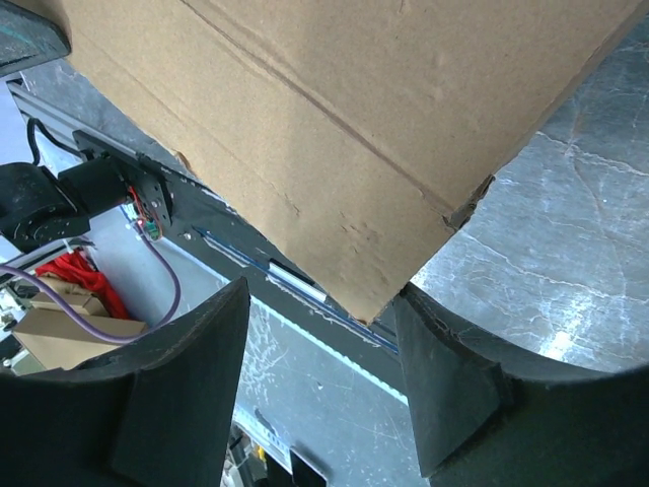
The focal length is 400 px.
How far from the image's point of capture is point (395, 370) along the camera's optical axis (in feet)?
1.13

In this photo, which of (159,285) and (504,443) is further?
(159,285)

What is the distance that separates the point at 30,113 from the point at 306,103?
69.3 centimetres

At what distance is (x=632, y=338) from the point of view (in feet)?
0.66

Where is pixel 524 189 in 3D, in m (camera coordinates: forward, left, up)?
(0.198, -0.101, 0.028)

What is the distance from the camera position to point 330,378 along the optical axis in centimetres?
43.0

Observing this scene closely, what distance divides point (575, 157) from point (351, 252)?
0.392 ft

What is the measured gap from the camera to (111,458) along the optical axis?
0.190ft

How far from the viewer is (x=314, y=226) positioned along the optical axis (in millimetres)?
138

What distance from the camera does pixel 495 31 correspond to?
0.09 metres

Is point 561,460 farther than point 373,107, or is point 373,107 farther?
point 373,107

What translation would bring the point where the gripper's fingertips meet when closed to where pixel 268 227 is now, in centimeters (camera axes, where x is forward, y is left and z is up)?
(0.1, 1.9, 2.3)

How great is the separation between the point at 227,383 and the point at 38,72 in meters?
0.60

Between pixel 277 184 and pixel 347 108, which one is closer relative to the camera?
pixel 347 108

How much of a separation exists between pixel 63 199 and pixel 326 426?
0.41m

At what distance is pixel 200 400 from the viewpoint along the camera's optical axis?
0.09m

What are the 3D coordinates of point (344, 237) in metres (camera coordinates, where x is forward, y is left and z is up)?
(0.133, -0.007, 0.002)

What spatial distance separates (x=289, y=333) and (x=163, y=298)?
326 millimetres

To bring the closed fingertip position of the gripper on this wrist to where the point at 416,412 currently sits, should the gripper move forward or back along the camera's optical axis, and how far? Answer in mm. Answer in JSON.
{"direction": "back", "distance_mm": 36}

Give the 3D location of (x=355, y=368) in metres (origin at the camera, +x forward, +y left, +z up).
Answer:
(0.386, -0.030, -0.121)

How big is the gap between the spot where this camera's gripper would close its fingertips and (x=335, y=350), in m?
0.26

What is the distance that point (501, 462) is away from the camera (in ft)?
0.21

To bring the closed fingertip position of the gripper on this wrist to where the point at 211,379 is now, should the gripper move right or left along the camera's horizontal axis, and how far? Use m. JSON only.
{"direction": "left", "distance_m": 0.026}

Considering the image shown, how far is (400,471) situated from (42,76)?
0.66 metres

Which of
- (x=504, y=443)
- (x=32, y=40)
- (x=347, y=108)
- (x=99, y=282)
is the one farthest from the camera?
(x=99, y=282)

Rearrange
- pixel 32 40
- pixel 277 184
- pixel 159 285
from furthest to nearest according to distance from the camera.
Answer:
pixel 159 285 > pixel 32 40 > pixel 277 184

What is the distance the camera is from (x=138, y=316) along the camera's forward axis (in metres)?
0.84
